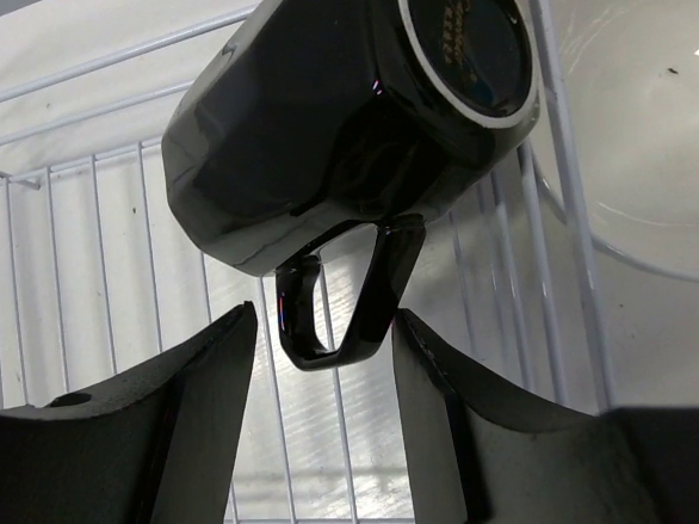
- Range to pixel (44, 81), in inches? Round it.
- 11 inches.
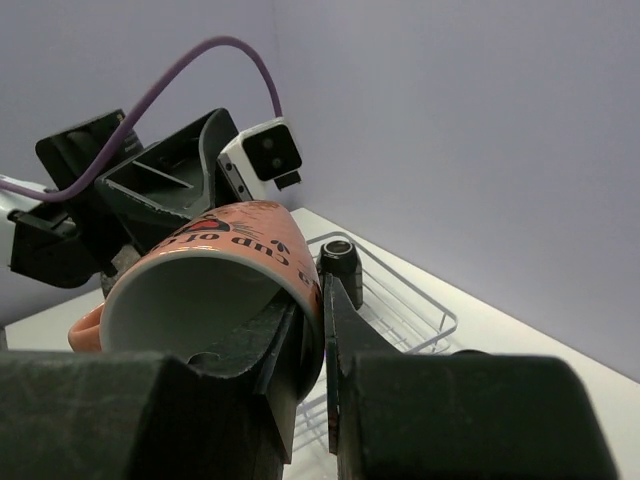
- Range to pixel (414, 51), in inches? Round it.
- 25 inches.
